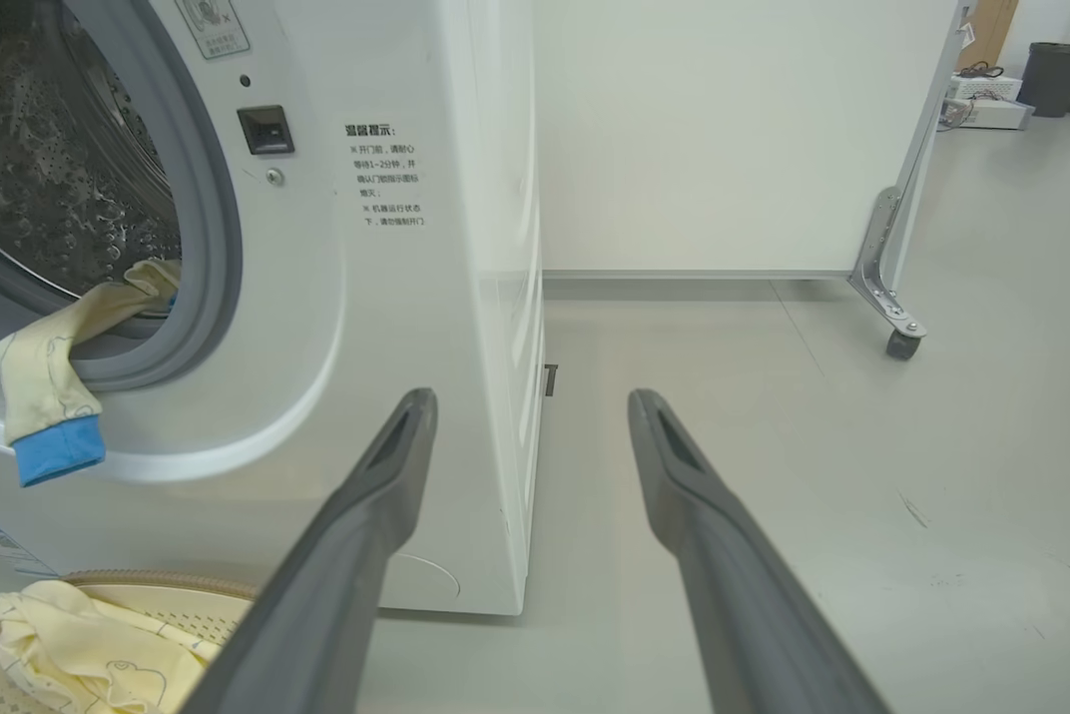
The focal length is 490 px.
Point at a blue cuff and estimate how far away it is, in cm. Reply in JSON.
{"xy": [62, 447], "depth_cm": 30.8}
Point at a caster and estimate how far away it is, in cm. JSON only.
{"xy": [900, 348], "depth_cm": 77.1}
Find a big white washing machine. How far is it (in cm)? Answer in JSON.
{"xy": [284, 141], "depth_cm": 21.7}
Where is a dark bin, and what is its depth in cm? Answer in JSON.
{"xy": [1056, 86], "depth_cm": 259.4}
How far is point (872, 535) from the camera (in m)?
0.534
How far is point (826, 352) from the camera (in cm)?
81.4
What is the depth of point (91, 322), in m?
0.340
